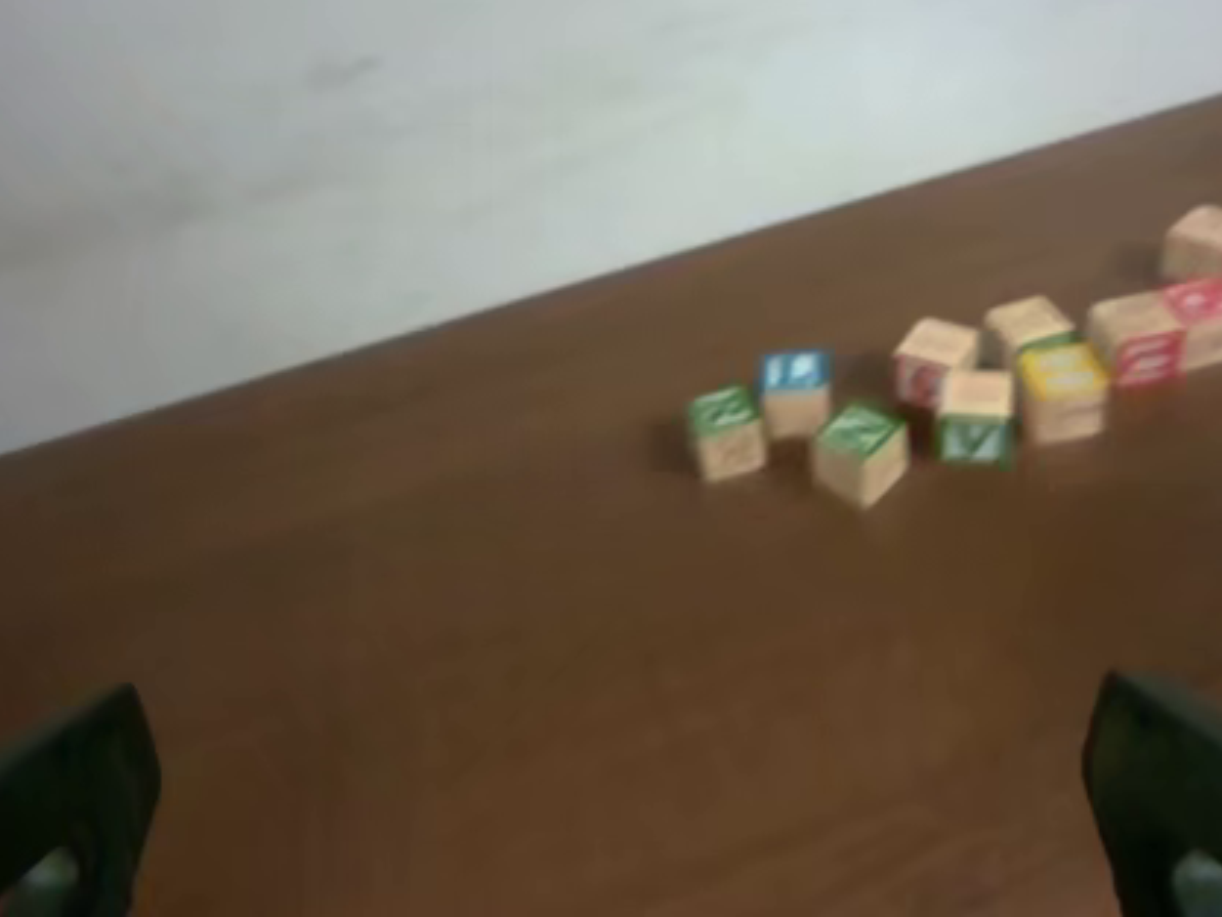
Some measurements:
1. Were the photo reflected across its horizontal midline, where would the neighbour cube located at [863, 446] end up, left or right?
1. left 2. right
2
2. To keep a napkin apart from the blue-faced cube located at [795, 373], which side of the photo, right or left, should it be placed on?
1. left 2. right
1
